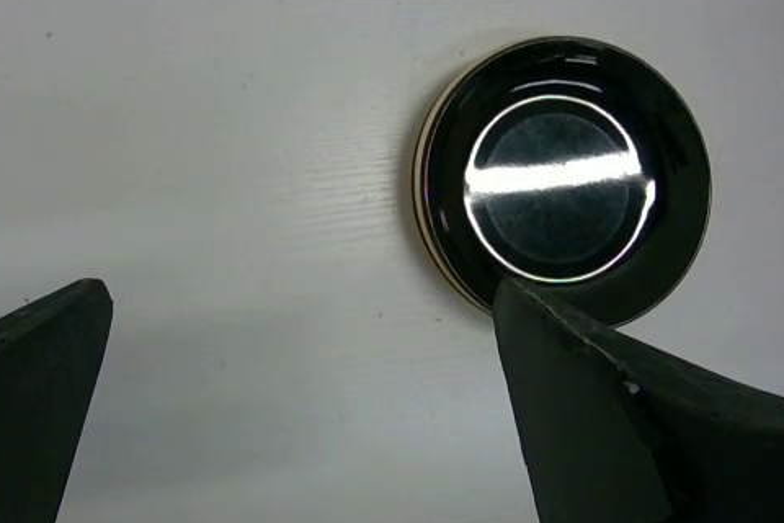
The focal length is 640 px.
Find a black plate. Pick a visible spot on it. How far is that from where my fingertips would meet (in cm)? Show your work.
Where the fingertips would meet: at (297, 293), depth: about 14.9 cm
Black plate: at (564, 169), depth: about 32.6 cm
Ahead = object depth - fingertip depth = 32.6 - 14.9 = 17.7 cm
Right of the fingertips: about 12.9 cm
Down from the fingertips: about -4.4 cm
Distance = sqrt(ahead^2 + right^2 + down^2) = sqrt(17.7^2 + 12.9^2 + (-4.4)^2) = 22.3 cm
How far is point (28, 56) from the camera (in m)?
0.311
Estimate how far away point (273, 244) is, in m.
0.321
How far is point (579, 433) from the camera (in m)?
0.101
